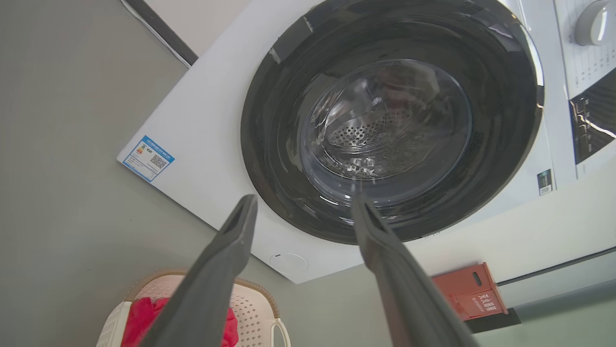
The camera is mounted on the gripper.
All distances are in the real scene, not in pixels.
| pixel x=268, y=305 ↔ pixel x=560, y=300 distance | 265.6 cm |
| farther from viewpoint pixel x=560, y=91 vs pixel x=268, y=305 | Pixel x=268, y=305 |
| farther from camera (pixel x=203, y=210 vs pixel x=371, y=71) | Pixel x=203, y=210 |
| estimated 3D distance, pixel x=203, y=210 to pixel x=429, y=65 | 54.5 cm |
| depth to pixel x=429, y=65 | 34.7 cm |
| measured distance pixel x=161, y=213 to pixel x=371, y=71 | 52.4 cm |
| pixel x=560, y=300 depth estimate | 181.1 cm |
